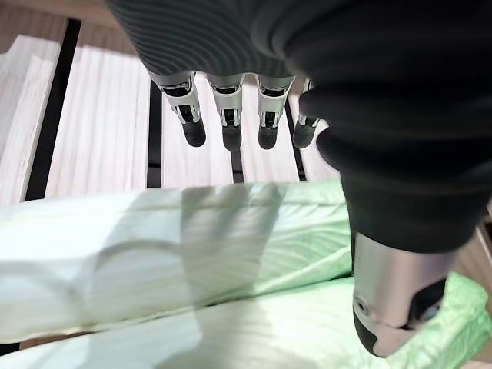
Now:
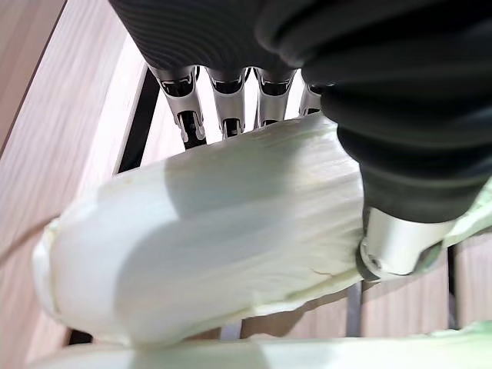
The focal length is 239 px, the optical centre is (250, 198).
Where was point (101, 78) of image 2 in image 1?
[18, 155]
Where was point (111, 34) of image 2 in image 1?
[23, 118]
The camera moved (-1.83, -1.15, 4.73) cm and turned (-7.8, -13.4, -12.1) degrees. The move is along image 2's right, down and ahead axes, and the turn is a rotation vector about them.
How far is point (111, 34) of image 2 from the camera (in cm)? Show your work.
In image 1: (23, 118)
Lens distortion: small
With the camera's turn undone = (23, 118) rotated by (7.8, 13.4, 12.1) degrees = (122, 60)
Shift in y = 60 − 34 = 26 px
Pixels from centre = 60 − 198 = -138 px
Depth = (focal length × move down − pixels from centre × move ahead) / shift = (239 × (-1.15) − (-138) × 4.73) / 26 = (-274.85 − (-652.74)) / 26 = 377.89 / 26 = 14.5 cm
